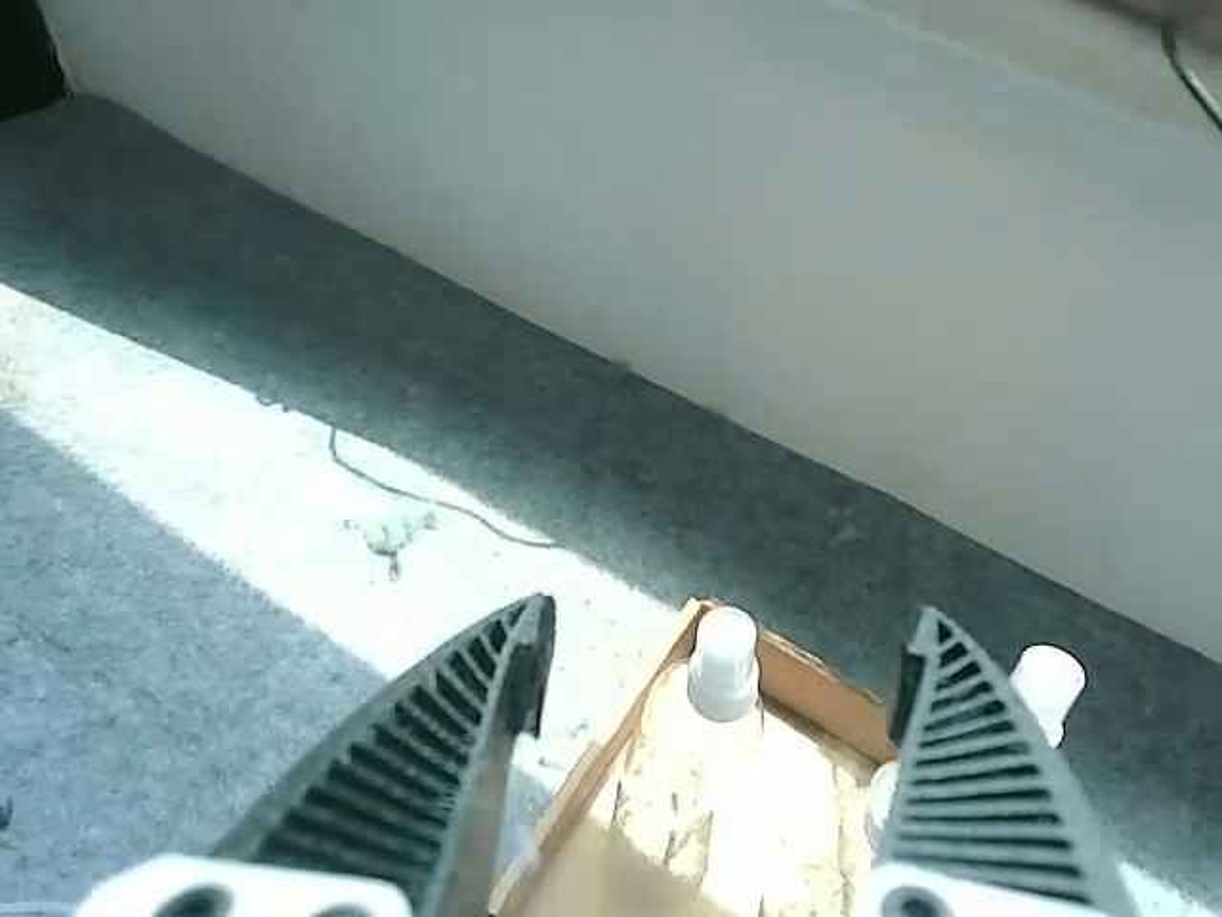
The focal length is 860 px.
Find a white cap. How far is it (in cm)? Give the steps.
Pixel: (722, 669)
Opposite edges: (690, 663), (757, 663)
Span in pixels = 757 − 690 = 67 px
Real span ≈ 2.0 cm
Distance from the camera = focal length × real span ÷ span in pixels = 860 × 2.0 ÷ 67 = 25.7 cm
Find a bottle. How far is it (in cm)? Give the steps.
Pixel: (684, 820)
Opposite edges: (627, 762), (758, 762)
Span in pixels = 758 − 627 = 131 px
Real span ≈ 5.7 cm
Distance from the camera = focal length × real span ÷ span in pixels = 860 × 5.7 ÷ 131 = 37.4 cm
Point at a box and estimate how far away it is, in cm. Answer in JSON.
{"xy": [825, 726], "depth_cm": 37.9}
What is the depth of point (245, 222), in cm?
54.9
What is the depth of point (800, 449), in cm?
48.1
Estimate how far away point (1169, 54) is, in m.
0.243
